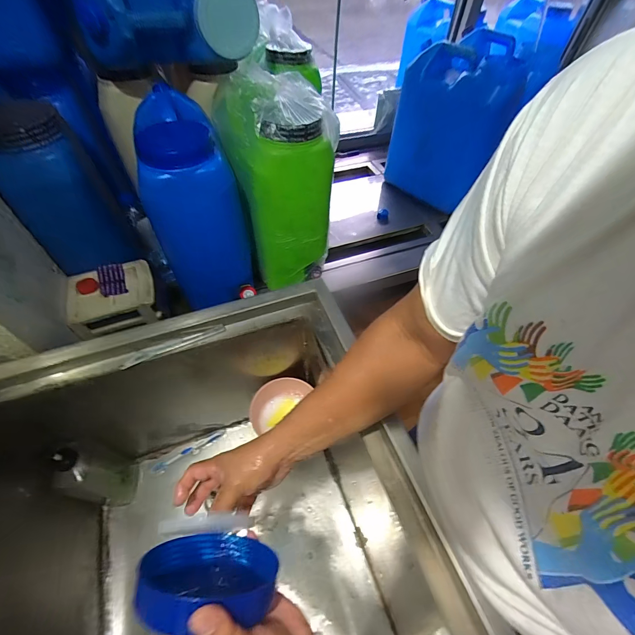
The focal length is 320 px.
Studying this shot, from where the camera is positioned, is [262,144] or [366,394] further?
[262,144]

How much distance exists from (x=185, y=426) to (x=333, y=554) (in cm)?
47.4

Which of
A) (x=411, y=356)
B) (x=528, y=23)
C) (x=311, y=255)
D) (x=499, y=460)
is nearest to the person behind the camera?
(x=499, y=460)

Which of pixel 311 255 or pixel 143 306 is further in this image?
pixel 311 255

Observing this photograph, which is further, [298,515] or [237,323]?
[298,515]

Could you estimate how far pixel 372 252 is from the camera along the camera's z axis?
1.043 m

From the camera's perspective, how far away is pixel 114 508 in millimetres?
754

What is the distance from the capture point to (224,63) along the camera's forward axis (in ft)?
2.389

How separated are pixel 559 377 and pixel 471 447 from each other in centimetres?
15.7

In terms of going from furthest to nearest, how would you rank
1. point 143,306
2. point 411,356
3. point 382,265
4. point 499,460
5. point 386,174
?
point 386,174 → point 382,265 → point 143,306 → point 411,356 → point 499,460

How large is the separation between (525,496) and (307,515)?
0.602m

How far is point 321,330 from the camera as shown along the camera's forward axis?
22.47 inches

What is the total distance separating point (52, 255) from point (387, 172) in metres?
1.169

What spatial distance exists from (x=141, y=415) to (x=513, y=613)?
2.808 feet

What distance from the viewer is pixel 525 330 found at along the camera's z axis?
0.714 feet

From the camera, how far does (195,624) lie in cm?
22.0

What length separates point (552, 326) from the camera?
20.1cm

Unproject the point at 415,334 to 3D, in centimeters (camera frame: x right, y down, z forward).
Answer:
(10.9, 1.9, 36.2)

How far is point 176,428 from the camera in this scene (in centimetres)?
85.8

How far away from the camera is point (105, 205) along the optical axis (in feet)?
2.293

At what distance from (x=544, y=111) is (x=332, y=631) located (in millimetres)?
855

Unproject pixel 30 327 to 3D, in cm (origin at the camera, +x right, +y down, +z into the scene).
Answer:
(-47.6, 1.7, 53.7)

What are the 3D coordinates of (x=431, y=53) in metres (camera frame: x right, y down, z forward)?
(0.351, -0.813, 0.998)
